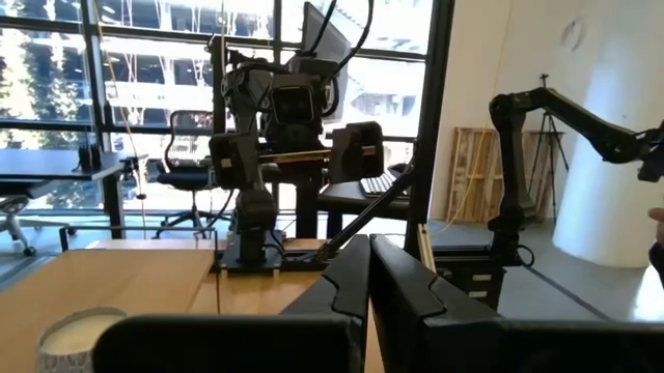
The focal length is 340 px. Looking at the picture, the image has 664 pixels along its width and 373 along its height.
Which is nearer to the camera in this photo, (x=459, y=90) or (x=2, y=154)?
(x=2, y=154)

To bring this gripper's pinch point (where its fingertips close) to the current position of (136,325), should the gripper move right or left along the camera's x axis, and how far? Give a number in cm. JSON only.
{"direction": "left", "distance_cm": 3.1}

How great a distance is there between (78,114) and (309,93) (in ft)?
11.596

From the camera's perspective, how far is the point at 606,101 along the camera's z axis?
9.330 ft

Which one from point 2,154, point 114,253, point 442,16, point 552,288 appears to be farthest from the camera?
point 552,288

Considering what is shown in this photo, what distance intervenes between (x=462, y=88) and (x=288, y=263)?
309.9cm

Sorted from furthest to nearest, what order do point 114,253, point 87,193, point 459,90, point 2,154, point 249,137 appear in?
point 459,90 → point 87,193 → point 2,154 → point 114,253 → point 249,137

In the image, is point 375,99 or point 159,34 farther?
point 375,99

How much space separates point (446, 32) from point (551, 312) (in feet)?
7.124

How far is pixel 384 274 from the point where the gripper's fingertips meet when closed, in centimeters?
2.9

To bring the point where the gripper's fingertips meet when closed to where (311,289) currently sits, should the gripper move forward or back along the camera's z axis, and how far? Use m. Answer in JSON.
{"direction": "back", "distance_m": 0.041}

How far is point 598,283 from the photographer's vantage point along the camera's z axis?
2.538 meters

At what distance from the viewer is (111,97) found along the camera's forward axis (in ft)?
9.953

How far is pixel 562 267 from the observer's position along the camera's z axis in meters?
2.772

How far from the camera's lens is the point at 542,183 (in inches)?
138.07

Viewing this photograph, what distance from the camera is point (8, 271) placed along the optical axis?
2204 mm

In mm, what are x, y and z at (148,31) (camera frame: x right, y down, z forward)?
(-1674, -1427, 2990)

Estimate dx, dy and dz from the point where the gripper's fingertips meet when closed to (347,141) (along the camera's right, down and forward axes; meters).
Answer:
(0.002, -0.069, 0.234)

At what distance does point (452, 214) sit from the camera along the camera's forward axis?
11.943 feet

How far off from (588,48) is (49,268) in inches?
151.75

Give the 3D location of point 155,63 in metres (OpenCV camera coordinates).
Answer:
(-1.643, -1.155, 3.040)

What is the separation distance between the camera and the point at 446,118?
3.383 m

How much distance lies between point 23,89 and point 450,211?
13.711ft

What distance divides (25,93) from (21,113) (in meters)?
0.178

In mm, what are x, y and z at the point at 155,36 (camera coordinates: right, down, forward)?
(-1622, -1383, 2998)

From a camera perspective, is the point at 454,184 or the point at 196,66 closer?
the point at 196,66

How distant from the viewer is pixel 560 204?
340.2 centimetres
